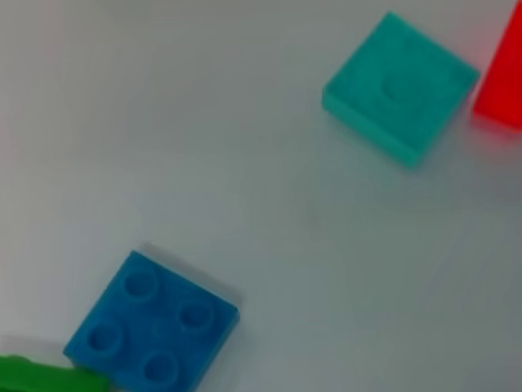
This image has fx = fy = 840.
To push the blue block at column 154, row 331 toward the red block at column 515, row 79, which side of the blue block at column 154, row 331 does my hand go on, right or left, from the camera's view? Left
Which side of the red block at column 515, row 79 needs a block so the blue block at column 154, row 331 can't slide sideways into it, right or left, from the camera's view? Left
